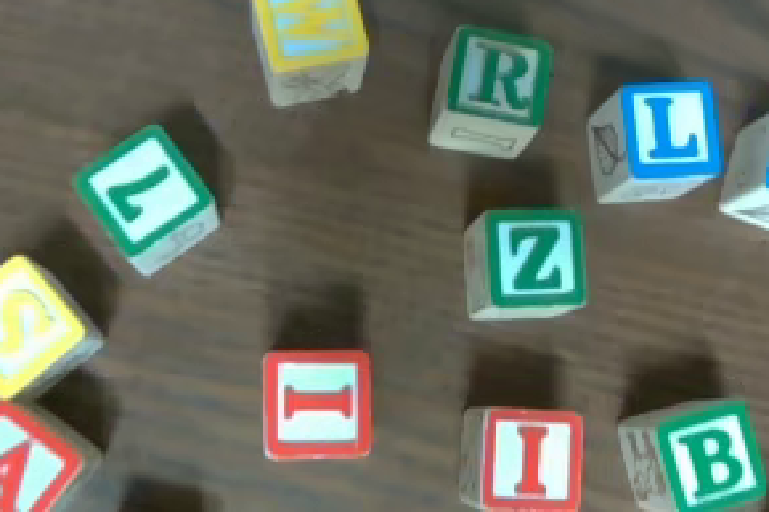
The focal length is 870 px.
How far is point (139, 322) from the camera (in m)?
0.272
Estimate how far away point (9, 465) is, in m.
0.235
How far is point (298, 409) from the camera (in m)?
0.245
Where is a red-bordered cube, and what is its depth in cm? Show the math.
Pixel: (319, 425)
Opposite edges: (263, 405), (369, 405)
Span in pixels = 369 - 263 = 106 px
True span ~ 3.0 cm
Depth = focal length * true span / span in pixels = 870 * 3.0 / 106 = 24.6 cm
